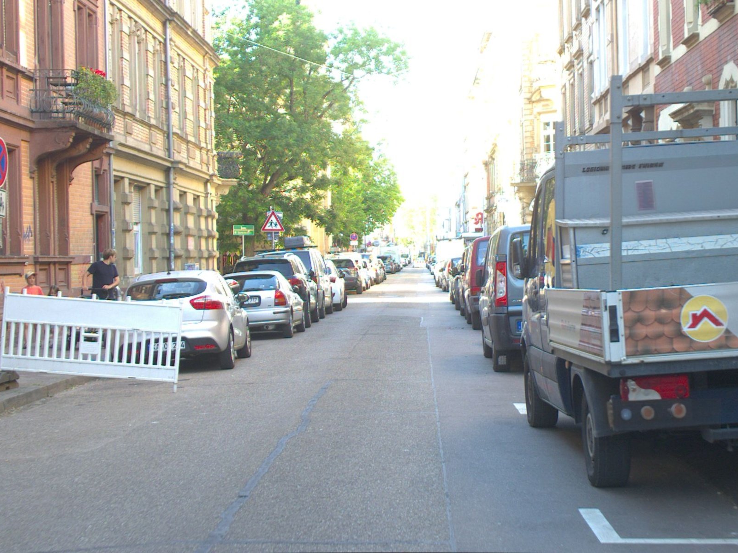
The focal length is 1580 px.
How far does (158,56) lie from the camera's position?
41689mm

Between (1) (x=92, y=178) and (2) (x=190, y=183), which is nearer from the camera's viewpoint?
(1) (x=92, y=178)

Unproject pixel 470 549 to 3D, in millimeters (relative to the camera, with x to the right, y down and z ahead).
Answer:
(518, 1384, 8070)

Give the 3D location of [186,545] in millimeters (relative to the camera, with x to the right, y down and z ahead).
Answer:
(-933, 1366, 8082)

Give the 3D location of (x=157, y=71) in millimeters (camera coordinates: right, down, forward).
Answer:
(-5557, -5372, 41654)

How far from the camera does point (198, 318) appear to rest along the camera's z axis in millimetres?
22122

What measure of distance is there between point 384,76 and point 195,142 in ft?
62.0

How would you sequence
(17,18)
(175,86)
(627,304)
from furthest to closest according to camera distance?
1. (175,86)
2. (17,18)
3. (627,304)

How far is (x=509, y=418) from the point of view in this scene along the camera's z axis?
14.3m

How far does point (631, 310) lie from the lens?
29.0ft

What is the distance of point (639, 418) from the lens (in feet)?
30.0

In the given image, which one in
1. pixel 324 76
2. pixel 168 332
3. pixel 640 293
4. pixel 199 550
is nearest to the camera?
pixel 199 550

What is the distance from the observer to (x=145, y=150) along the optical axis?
38.6 m

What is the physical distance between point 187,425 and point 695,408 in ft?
20.6

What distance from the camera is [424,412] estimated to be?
49.6 ft

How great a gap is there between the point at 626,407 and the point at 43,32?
21709 millimetres

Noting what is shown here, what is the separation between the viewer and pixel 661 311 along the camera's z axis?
8856mm

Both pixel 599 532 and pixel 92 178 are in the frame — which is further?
pixel 92 178

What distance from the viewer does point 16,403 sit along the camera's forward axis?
57.0 ft

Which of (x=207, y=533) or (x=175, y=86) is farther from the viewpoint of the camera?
(x=175, y=86)

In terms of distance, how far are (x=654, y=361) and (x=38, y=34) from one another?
2170cm

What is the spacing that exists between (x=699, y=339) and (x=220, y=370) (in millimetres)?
13419

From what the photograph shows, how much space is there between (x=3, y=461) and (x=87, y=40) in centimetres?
2166
